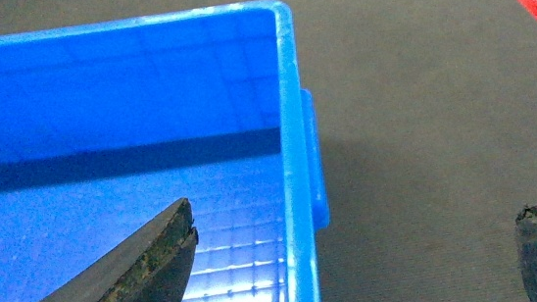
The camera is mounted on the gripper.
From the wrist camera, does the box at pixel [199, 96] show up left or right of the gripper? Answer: left
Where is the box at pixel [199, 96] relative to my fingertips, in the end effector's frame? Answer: left 5.6 in / down 4.6 in / forward 11.7 in
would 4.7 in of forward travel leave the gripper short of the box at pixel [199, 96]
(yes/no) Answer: yes
